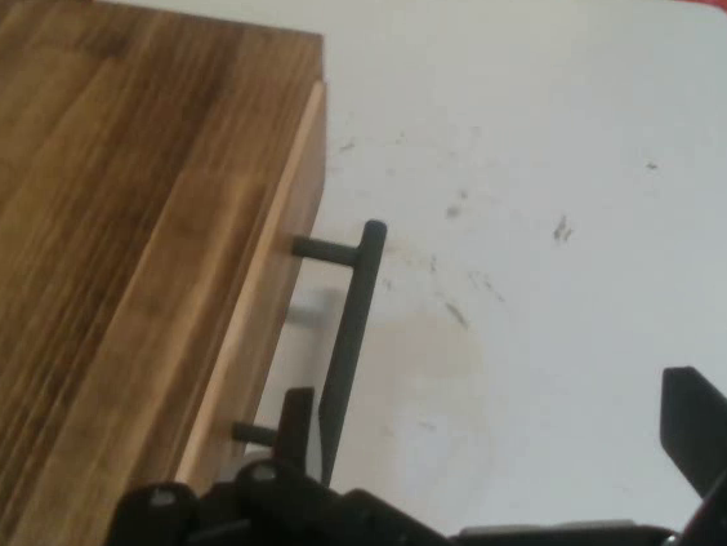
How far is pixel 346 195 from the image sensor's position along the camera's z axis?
1.930 ft

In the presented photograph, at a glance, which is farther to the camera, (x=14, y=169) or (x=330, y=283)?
(x=330, y=283)

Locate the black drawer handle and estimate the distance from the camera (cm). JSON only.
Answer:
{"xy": [349, 336], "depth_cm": 43.2}

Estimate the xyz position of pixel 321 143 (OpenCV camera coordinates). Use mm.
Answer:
(-28, -87, 522)

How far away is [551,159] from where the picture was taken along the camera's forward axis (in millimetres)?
620

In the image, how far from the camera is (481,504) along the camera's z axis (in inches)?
17.95

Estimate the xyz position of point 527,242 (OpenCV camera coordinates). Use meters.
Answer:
(0.120, -0.023, 0.571)

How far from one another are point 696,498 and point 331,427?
0.220 m

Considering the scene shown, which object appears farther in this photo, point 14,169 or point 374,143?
point 374,143

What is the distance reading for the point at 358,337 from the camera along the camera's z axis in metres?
0.434

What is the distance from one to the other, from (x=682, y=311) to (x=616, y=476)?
137 mm

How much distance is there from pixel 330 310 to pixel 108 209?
0.181 meters

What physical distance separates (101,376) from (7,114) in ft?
0.593

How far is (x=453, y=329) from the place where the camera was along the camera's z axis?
52.5 cm

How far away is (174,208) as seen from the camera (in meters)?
0.399

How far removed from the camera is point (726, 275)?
564mm

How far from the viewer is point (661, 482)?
470 millimetres

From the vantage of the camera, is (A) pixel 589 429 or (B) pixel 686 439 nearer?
(B) pixel 686 439
